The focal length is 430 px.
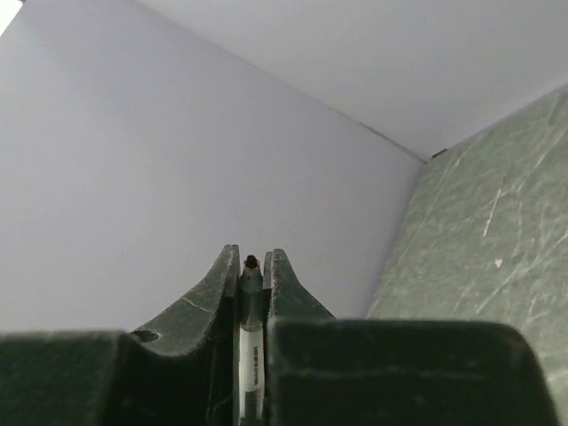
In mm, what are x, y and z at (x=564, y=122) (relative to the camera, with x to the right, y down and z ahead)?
(372, -120, 571)

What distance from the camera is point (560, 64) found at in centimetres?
61.1

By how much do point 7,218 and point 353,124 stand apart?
2.285 ft

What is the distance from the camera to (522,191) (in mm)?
582

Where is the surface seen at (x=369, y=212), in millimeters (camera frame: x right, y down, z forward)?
(179, -1, 911)

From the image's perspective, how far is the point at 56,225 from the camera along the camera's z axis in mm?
744

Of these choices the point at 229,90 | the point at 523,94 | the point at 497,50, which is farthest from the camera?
the point at 229,90

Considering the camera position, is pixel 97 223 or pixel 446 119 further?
pixel 446 119

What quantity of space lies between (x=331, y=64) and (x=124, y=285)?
558mm

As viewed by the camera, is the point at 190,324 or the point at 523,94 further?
the point at 523,94

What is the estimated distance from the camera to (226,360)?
102 millimetres

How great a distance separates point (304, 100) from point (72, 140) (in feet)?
1.545

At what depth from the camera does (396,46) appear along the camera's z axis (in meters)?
0.707

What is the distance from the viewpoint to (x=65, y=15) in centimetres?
82.3

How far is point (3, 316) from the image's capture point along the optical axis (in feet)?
2.277

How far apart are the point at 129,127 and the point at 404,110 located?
53.5cm

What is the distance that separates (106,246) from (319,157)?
0.454 meters

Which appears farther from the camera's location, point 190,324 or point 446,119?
point 446,119

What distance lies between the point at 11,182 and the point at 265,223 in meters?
0.460

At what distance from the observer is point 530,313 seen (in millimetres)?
467

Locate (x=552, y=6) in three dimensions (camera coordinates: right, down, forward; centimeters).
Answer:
(34.1, -26.3, 54.3)

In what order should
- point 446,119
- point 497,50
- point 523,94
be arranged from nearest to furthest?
point 497,50
point 523,94
point 446,119

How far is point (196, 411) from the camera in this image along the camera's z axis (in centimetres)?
6.5
